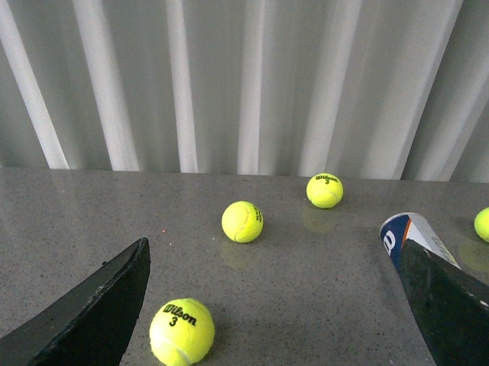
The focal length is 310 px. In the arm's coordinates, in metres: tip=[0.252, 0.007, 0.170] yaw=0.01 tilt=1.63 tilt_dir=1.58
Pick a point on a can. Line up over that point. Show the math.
Can: pixel (412, 232)
Going straight down, the gripper lands: below the picture
Offset right in the picture ≈ 0.203 m
Offset up in the picture ≈ 0.227 m
Picture right, in the arm's axes = (cos(yaw), sin(yaw)) = (cos(0.01), sin(0.01)) = (1.000, 0.010)
Picture up, in the arm's axes = (-sin(yaw), cos(yaw)) = (-0.010, 1.000)
Move = offset right × picture right + offset up × picture up = 0.203 × (1.000, 0.010) + 0.227 × (-0.010, 1.000) = (0.201, 0.229) m
New position = tip + move = (0.252, 0.007) + (0.201, 0.229) = (0.453, 0.236) m
Length of the move = √(0.201² + 0.229²) = 0.305 m
Lined up already (within 0.02 m)? 0.305 ≥ 0.02, so no
